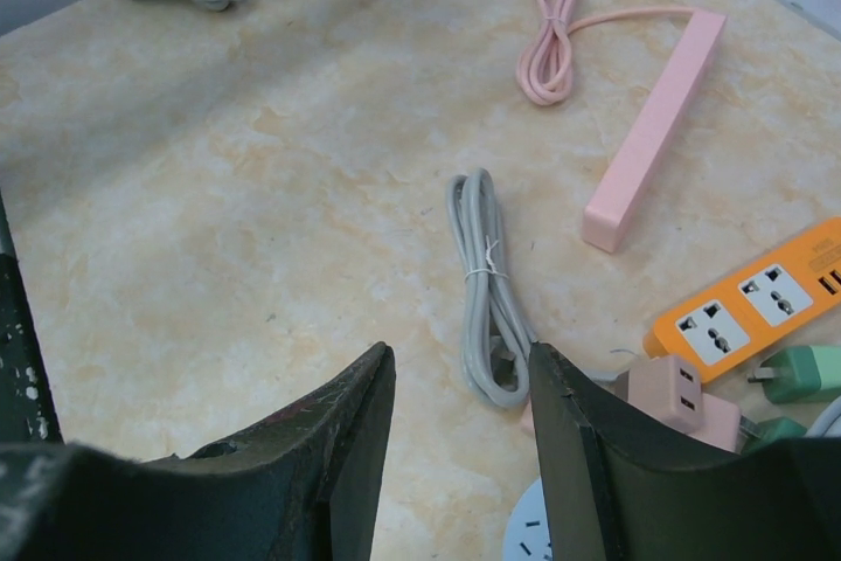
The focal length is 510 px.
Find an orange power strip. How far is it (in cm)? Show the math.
Pixel: (822, 268)
Edge pixels: (744, 266), (785, 334)
Span in pixels = sqrt((785 - 744)**2 + (334 - 266)**2) = 79 px
Physical span ~ 4.9 cm
Depth = focal length * physical span / span in pixels = 510 * 4.9 / 79 = 31.6 cm
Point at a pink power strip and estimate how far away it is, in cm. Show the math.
Pixel: (617, 198)
Edge pixels: (637, 119), (670, 136)
Span in pixels = sqrt((670 - 637)**2 + (136 - 119)**2) = 37 px
Physical span ~ 2.7 cm
Depth = focal length * physical span / span in pixels = 510 * 2.7 / 37 = 37.2 cm
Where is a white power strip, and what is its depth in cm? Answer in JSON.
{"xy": [527, 532], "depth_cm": 26.7}
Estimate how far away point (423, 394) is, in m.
0.34
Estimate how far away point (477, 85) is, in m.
0.46
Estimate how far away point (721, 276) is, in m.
0.36
